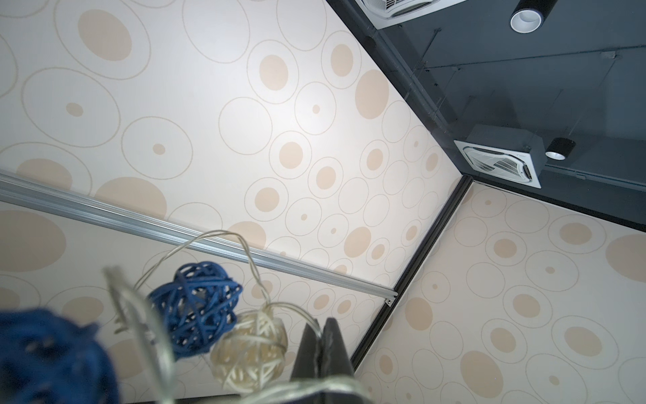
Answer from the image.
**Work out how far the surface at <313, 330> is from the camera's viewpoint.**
~8.4 cm

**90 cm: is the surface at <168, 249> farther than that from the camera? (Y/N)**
N

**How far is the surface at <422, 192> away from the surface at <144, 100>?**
~78.2 cm

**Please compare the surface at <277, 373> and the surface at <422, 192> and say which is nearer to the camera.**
the surface at <277, 373>

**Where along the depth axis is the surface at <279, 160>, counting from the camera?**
~51.2 cm

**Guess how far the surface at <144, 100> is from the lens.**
~37.1 cm

